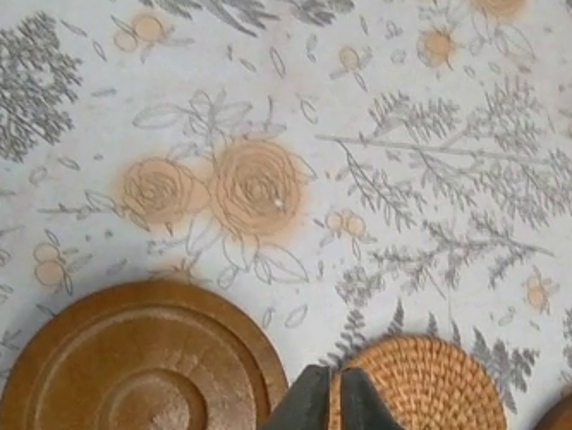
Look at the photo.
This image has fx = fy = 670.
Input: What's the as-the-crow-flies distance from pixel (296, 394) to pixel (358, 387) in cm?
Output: 1.2cm
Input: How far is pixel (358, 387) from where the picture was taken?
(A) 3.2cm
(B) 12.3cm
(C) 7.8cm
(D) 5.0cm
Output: B
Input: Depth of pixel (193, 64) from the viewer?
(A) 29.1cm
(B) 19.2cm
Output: A
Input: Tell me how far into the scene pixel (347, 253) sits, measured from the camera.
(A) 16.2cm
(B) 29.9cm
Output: B
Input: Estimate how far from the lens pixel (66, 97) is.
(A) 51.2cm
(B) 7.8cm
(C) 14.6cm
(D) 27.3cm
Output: D
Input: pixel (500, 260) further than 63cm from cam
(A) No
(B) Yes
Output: A
